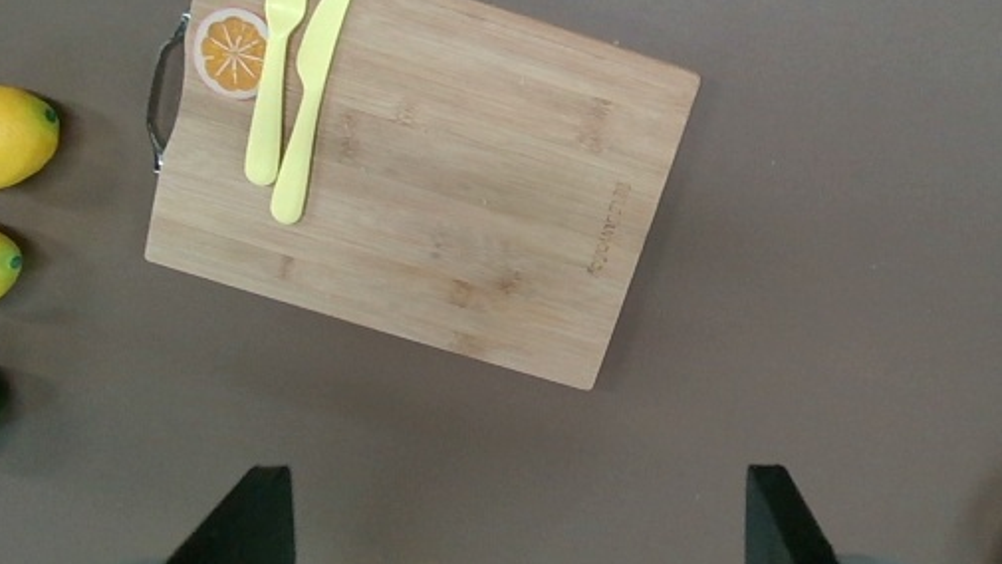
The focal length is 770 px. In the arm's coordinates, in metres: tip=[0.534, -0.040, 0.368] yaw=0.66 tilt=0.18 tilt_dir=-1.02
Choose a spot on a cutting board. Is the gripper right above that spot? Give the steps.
Cutting board: pixel (491, 163)
Going straight down, the gripper lands at: (564, 140)
Gap right in the picture ≈ -0.050 m
Gap up in the picture ≈ -0.016 m
Picture right, in the arm's axes = (cos(yaw), sin(yaw)) = (cos(0.66), sin(0.66)) = (0.790, 0.613)
Picture up, in the arm's axes = (-sin(yaw), cos(yaw)) = (-0.613, 0.790)
Move = gap right × picture right + gap up × picture up = -0.050 × (0.790, 0.613) + (-0.016) × (-0.613, 0.790) = (-0.030, -0.043) m
Target = tip + move = (0.534, -0.040) + (-0.030, -0.043) = (0.504, -0.083) m
Distance to move = √((-0.030)² + (-0.043)²) = 0.052 m
Lined up (within 0.02 m)? 0.052 ≥ 0.02, so no
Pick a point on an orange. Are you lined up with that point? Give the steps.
Orange: pixel (231, 38)
Going straight down, the gripper lands at: (564, 140)
Gap right in the picture ≈ -0.215 m
Gap up in the picture ≈ 0.070 m
Picture right, in the arm's axes = (cos(yaw), sin(yaw)) = (cos(0.66), sin(0.66)) = (0.790, 0.613)
Picture up, in the arm's axes = (-sin(yaw), cos(yaw)) = (-0.613, 0.790)
Move = gap right × picture right + gap up × picture up = -0.215 × (0.790, 0.613) + 0.070 × (-0.613, 0.790) = (-0.213, -0.076) m
Target = tip + move = (0.534, -0.040) + (-0.213, -0.076) = (0.321, -0.116) m
Distance to move = √((-0.213)² + (-0.076)²) = 0.226 m
Lined up (within 0.02 m)? 0.226 ≥ 0.02, so no
